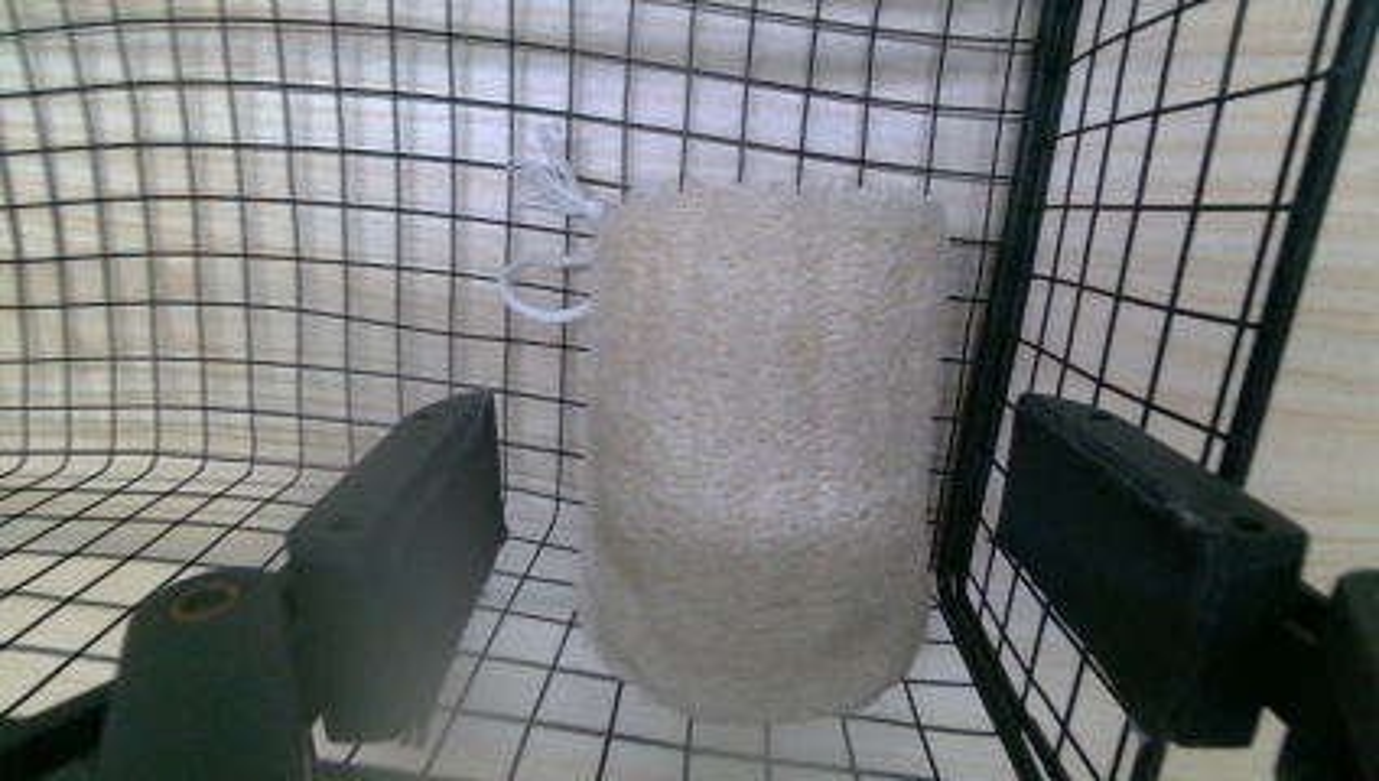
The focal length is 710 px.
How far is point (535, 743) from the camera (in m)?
0.192
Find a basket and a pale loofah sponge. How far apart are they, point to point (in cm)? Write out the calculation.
Basket: pixel (265, 226), depth: about 16.7 cm
Pale loofah sponge: pixel (769, 330), depth: about 9.7 cm
Difference across the image: about 11.5 cm
Depth difference = 16.7 - 9.7 = 7.0 cm
Total distance = sqrt(difference across the image^2 + depth difference^2) = sqrt(11.5^2 + 7.0^2) = 13.5 cm
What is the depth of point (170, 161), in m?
0.165
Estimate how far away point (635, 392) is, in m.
0.103
